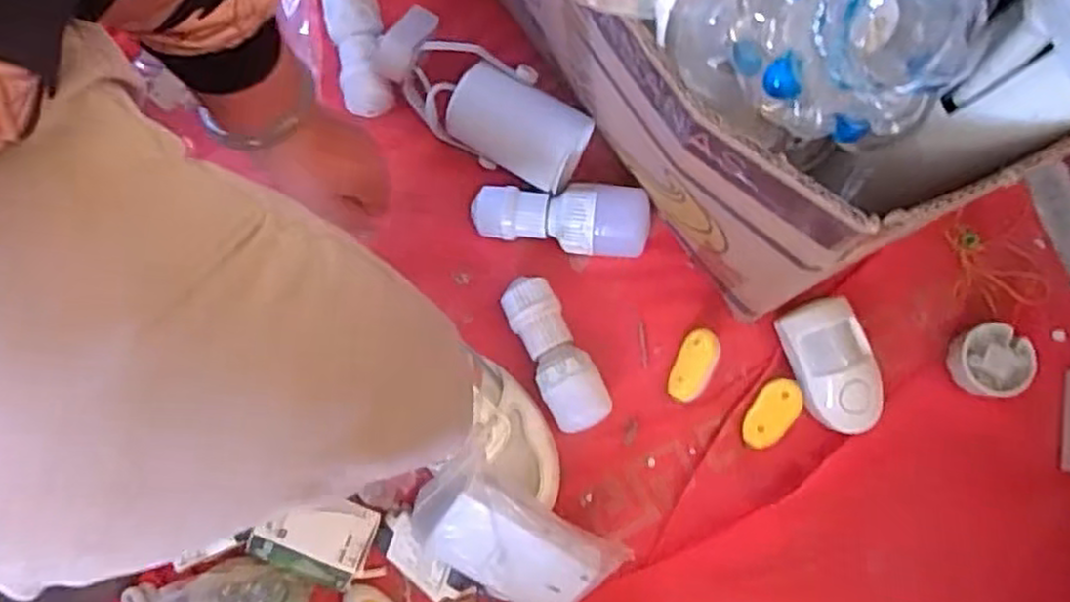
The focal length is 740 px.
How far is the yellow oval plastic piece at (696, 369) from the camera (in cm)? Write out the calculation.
Opposite edges: (710, 330), (678, 401)
Physical size ≈ 6.4 cm
Size in the image = √((710 - 678)² + (401 - 330)²) = 78 px
Depth = focal length · physical size / size in the image = 740 · 6.4 / 78 = 60.7 cm
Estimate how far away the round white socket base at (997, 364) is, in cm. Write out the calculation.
Opposite edges: (946, 360), (1037, 360)
Physical size ≈ 7.4 cm
Size in the image = 1037 - 946 = 91 px
Depth = focal length · physical size / size in the image = 740 · 7.4 / 91 = 60.2 cm
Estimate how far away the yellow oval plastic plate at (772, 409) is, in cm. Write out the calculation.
Opposite edges: (795, 381), (746, 446)
Physical size ≈ 6.5 cm
Size in the image = √((795 - 746)² + (446 - 381)²) = 81 px
Depth = focal length · physical size / size in the image = 740 · 6.5 / 81 = 59.4 cm
